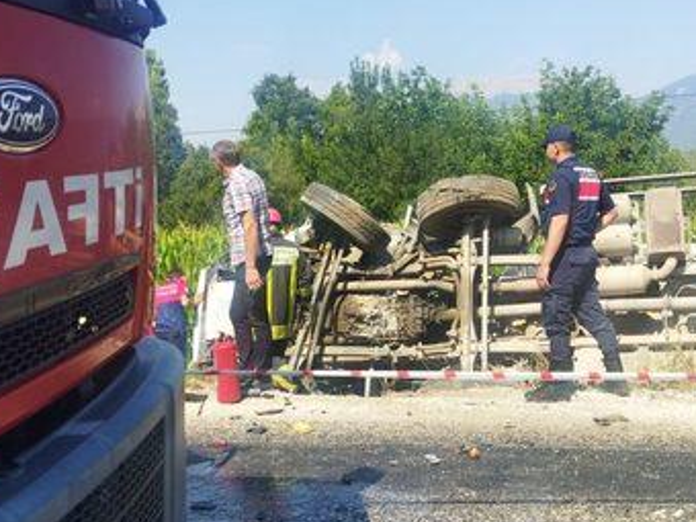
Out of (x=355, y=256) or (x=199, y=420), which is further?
(x=355, y=256)

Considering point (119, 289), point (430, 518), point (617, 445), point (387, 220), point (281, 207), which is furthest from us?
point (281, 207)

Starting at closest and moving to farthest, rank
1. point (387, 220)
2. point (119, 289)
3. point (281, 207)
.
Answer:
point (119, 289) < point (387, 220) < point (281, 207)

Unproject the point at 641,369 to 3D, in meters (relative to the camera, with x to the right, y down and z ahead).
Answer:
(2.00, 0.74, 6.90)

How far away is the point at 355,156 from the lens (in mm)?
32303

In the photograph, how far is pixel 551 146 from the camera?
6530 millimetres

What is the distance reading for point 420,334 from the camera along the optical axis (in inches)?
274

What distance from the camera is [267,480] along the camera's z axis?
4.70 m

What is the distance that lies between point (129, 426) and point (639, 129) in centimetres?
4025

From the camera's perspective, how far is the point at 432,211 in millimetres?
6957

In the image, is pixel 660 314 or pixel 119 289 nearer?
pixel 119 289

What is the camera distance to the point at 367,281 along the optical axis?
7.03m

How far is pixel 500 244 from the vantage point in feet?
23.7

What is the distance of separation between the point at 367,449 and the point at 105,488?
10.8ft

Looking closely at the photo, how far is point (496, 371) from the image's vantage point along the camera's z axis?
21.7 feet

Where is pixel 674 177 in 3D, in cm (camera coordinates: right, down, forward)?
(235, -61, 728)

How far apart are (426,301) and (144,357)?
184 inches

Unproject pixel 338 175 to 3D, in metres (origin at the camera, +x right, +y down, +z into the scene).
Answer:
(-0.30, -2.79, 32.61)

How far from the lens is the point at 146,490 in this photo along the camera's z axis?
2.26m

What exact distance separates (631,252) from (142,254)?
539 cm

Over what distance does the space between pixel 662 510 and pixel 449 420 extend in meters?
1.80

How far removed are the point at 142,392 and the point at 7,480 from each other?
0.58 metres

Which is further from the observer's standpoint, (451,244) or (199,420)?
(451,244)
